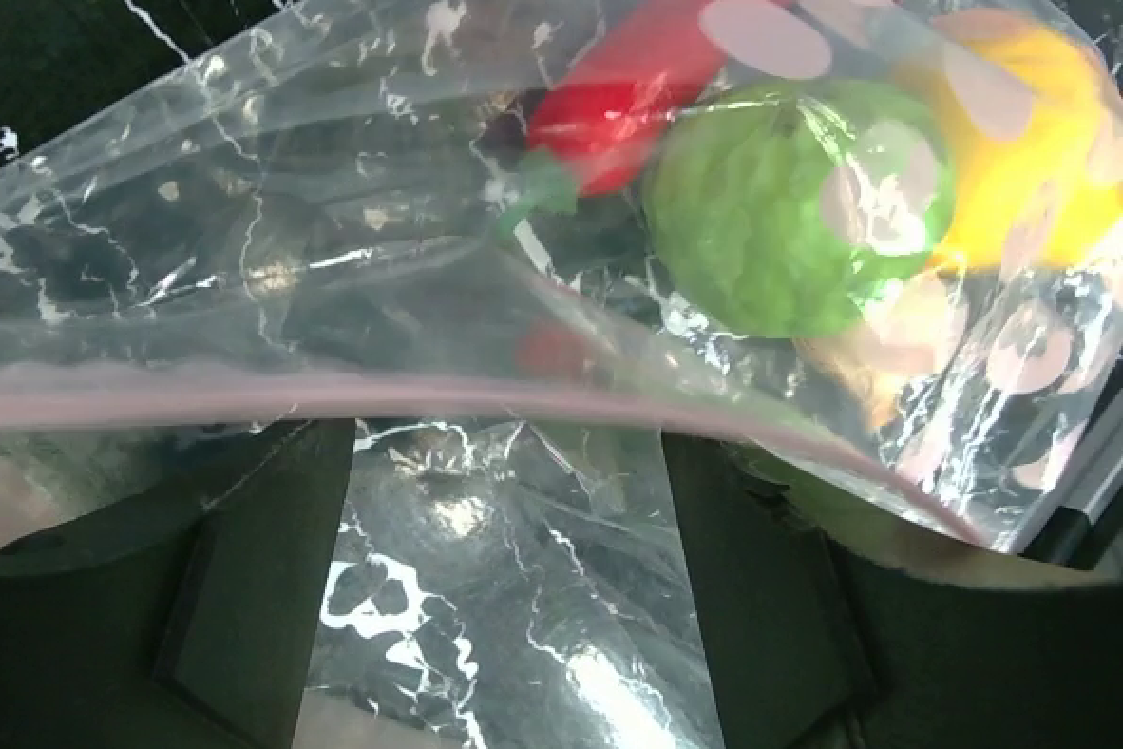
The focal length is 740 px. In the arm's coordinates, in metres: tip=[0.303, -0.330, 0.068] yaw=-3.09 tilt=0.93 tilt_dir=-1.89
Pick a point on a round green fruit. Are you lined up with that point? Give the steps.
Round green fruit: at (800, 196)
Where the gripper would land, going straight down: (413, 392)
Gap right in the picture: about 0.087 m
Gap up in the picture: about 0.054 m
Picture right, in the arm's axes = (cos(yaw), sin(yaw)) = (cos(-3.09), sin(-3.09)) = (-0.999, -0.052)
Picture up, in the arm's axes = (-sin(yaw), cos(yaw)) = (0.052, -0.999)
Move = gap right * picture right + gap up * picture up = 0.087 * (-0.999, -0.052) + 0.054 * (0.052, -0.999) = (-0.084, -0.058) m
New position = tip + move = (0.303, -0.330) + (-0.084, -0.058) = (0.219, -0.388) m
Distance to move = sqrt((-0.084)^2 + (-0.058)^2) = 0.102 m
Lined up (within 0.02 m)? 0.102 >= 0.02, so no
